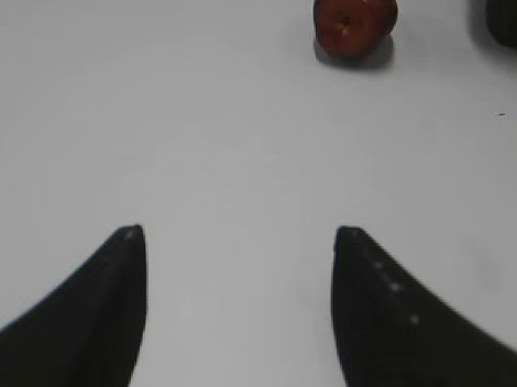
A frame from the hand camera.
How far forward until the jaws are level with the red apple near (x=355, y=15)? About 36.0 centimeters
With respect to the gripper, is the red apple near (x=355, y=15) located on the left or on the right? Right
